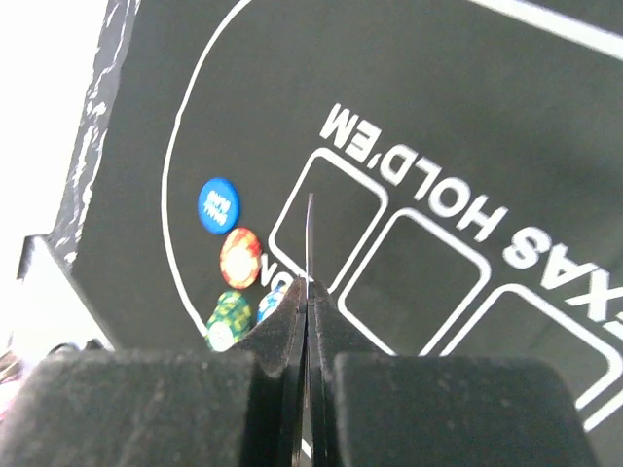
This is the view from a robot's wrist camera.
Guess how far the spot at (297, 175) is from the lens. 11.7 inches
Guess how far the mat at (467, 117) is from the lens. 8.9 inches
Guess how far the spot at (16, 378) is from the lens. 27.0 inches
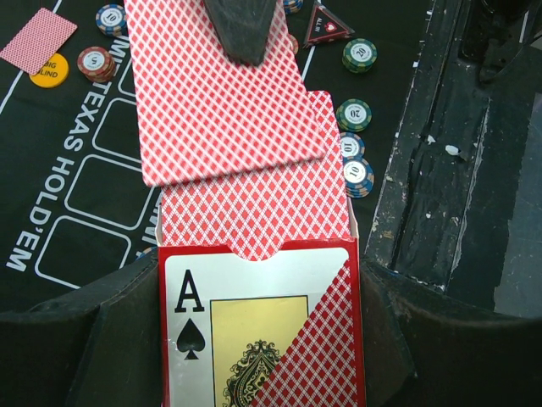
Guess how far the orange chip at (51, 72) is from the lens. 16.3 inches
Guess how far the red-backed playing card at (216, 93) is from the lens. 4.9 inches
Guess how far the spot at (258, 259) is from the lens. 4.2 inches
